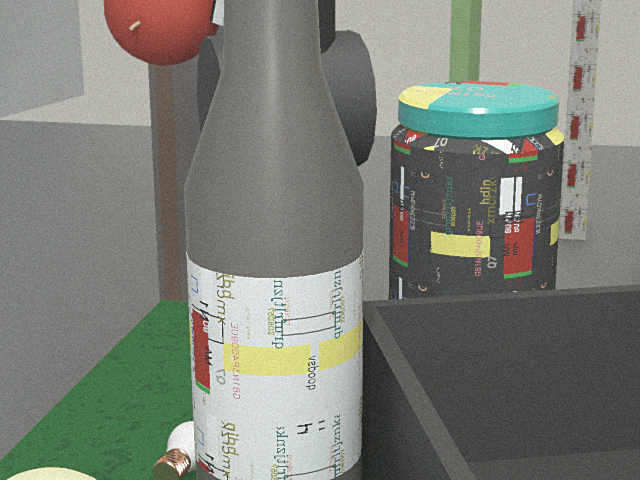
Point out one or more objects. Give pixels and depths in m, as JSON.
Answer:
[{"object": "jar", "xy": [474, 190], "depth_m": 0.531}]

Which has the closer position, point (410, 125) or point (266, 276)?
point (266, 276)

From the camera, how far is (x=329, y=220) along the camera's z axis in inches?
14.45

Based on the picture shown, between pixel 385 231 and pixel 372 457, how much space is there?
10.649ft

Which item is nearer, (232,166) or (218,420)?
(232,166)

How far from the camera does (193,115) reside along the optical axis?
86.20 inches

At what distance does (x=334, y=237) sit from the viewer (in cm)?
37.0

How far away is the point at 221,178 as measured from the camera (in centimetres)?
36.4

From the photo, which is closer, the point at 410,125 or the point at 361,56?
the point at 361,56

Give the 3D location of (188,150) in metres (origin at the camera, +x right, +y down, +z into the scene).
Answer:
(-0.252, -0.171, 2.213)

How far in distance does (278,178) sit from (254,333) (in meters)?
0.051

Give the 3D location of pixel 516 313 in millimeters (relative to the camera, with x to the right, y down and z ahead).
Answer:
(79, 30, 465)

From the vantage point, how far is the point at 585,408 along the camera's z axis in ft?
1.585

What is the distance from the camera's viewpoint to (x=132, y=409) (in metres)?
0.539

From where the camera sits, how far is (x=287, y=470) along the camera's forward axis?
1.269 ft

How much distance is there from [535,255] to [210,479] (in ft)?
0.717

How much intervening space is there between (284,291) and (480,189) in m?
0.188

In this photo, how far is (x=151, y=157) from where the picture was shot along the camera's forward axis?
4667 mm
